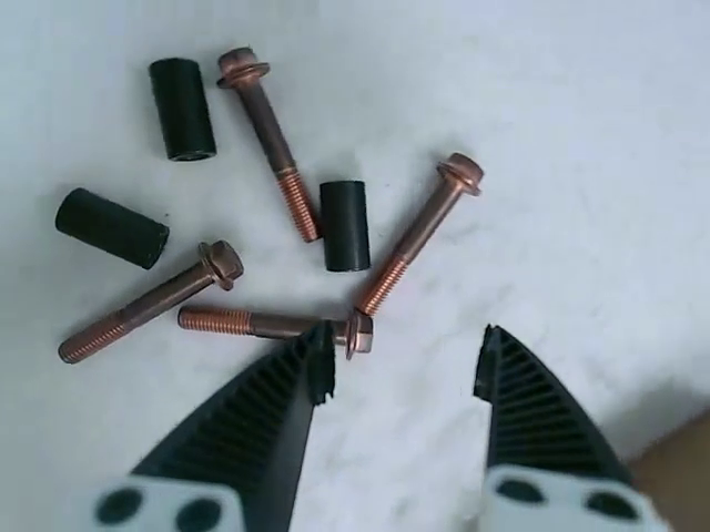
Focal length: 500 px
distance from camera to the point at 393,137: 20 centimeters
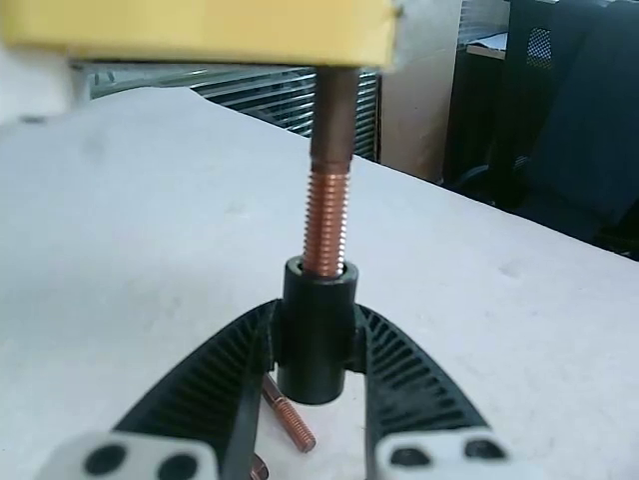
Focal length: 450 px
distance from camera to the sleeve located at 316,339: 12 centimeters
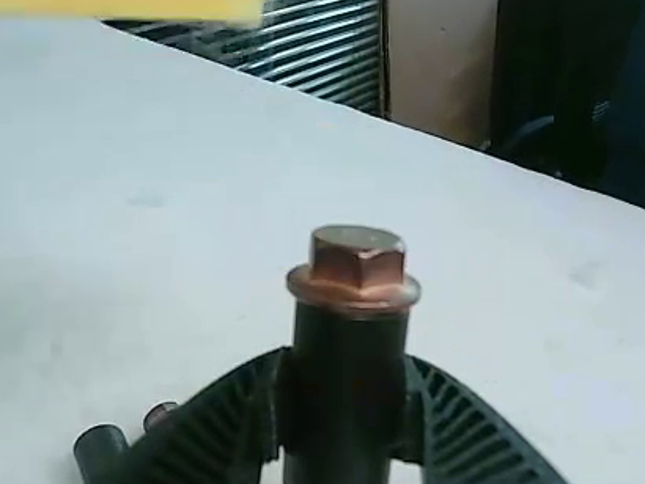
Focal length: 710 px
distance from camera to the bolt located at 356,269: 11 centimeters
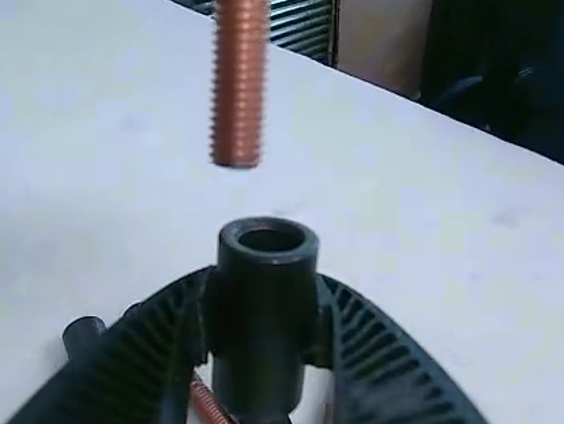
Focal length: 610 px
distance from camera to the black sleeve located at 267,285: 12 centimeters
